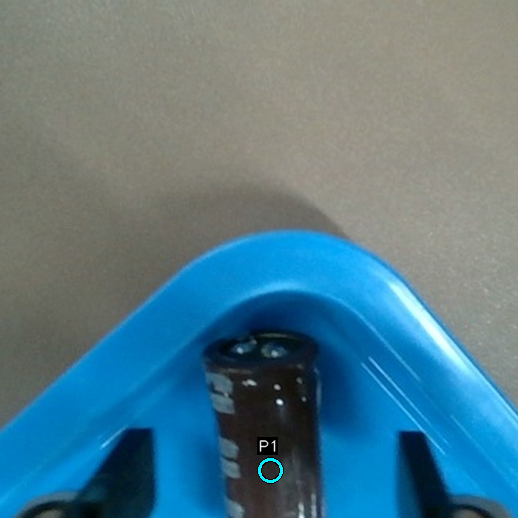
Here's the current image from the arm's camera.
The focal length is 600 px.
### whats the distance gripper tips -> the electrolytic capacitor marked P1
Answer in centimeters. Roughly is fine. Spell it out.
Three centimetres

